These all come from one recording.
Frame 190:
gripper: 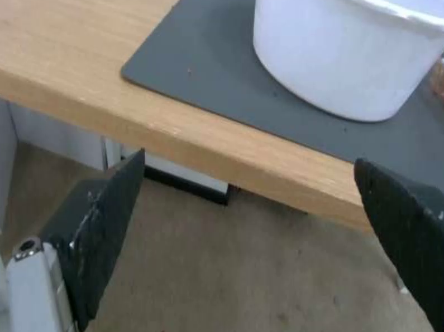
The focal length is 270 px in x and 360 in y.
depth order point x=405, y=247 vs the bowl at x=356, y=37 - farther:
the bowl at x=356, y=37
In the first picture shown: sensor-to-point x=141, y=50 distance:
0.273 m
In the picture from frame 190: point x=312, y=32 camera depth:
0.231 m
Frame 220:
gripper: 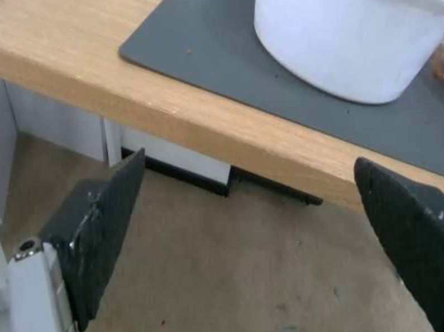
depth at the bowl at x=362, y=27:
0.217 m
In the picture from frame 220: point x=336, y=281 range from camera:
1.012 m
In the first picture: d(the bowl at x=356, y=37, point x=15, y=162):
1.293 m
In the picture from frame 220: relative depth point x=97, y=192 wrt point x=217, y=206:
-1.034 m
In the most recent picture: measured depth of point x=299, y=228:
1.132 m
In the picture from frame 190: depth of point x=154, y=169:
1.153 m
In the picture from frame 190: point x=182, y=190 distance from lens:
1.172 m
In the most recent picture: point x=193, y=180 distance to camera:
1.156 m
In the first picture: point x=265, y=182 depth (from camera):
0.220 m
